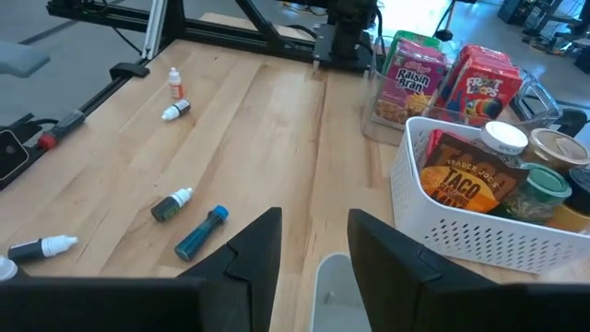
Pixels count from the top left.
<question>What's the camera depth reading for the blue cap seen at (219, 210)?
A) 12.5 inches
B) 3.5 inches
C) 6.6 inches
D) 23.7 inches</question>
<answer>A</answer>
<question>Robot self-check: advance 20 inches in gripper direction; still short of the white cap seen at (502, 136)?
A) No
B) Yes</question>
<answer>A</answer>
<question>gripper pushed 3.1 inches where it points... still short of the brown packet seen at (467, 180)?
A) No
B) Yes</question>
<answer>B</answer>
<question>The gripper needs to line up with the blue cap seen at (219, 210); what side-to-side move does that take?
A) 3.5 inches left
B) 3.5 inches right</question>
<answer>A</answer>
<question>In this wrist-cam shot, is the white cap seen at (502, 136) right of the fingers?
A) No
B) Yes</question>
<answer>B</answer>
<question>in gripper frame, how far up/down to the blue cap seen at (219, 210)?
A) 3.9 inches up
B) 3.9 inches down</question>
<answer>B</answer>
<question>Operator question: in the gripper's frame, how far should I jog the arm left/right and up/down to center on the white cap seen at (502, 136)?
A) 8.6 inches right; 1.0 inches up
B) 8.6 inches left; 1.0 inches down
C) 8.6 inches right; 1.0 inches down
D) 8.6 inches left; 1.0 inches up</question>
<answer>C</answer>
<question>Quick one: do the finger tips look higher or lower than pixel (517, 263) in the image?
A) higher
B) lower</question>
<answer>A</answer>
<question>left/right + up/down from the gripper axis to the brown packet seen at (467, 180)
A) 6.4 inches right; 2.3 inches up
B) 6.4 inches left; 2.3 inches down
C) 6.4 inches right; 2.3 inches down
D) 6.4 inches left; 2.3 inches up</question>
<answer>C</answer>
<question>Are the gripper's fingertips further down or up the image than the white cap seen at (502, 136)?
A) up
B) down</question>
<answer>B</answer>
